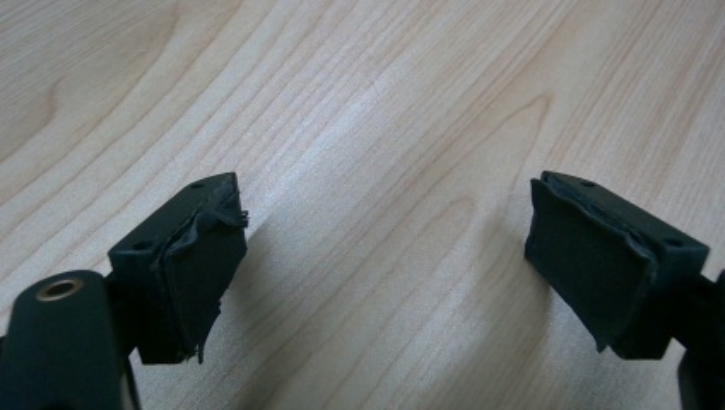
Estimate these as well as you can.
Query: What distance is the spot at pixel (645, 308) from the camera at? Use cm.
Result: 6.2
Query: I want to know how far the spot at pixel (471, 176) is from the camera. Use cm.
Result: 10.9
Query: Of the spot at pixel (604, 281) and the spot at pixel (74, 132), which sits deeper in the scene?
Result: spot at pixel (74, 132)
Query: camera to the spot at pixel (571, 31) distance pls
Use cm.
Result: 13.5
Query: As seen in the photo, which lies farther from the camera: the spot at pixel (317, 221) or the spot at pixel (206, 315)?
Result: spot at pixel (317, 221)
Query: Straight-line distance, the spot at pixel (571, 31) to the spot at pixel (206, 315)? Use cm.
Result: 15.1
